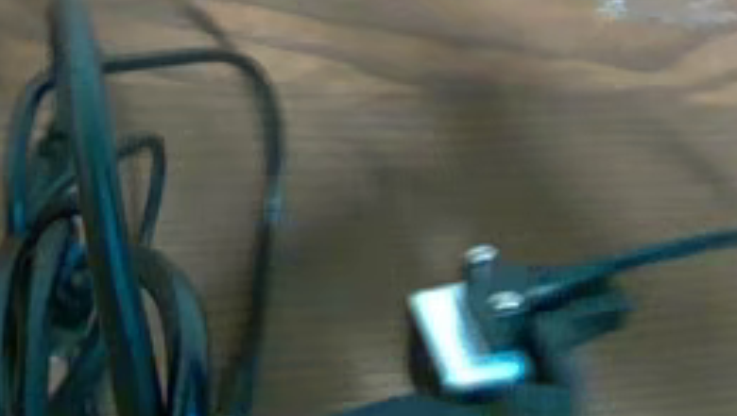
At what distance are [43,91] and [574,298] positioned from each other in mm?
179

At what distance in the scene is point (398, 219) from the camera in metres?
0.369

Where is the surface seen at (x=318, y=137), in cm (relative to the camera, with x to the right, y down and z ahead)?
(-2.0, -2.7, 35.7)

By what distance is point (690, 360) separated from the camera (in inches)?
17.04

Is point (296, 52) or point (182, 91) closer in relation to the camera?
point (182, 91)

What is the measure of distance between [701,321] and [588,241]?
6.8cm

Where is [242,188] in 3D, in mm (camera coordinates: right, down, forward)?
(-47, -7, 337)

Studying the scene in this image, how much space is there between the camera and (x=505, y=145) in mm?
403

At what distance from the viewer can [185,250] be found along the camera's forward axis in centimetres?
32.0

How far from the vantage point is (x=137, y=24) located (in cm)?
32.6

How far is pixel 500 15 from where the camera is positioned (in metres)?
0.414

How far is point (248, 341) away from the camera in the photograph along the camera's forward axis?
0.327m

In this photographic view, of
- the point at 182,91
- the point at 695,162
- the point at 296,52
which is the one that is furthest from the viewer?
the point at 695,162

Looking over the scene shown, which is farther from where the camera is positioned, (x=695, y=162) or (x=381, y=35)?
(x=695, y=162)

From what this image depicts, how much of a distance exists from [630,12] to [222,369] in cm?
25.8

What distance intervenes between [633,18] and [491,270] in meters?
0.228

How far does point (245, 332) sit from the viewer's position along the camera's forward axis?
12.91 inches

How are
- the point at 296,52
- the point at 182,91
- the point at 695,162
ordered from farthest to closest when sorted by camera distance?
1. the point at 695,162
2. the point at 296,52
3. the point at 182,91

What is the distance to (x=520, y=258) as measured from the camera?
0.396 metres

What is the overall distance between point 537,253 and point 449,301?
150 millimetres

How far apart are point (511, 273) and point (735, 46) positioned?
0.270m

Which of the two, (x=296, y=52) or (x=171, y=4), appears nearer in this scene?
(x=171, y=4)

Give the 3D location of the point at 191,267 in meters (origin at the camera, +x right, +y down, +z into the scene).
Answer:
(-0.063, 0.021, 0.321)
